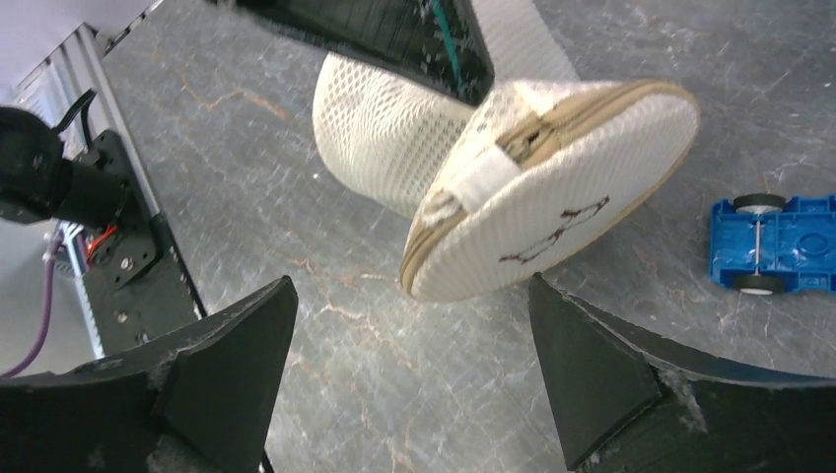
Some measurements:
How far across, left or right, is the blue toy car from the jaws?
Answer: Right: 212 mm
Compute the distance along the gripper's forward axis from the finger tips to the blue toy car.
Answer: 77 mm
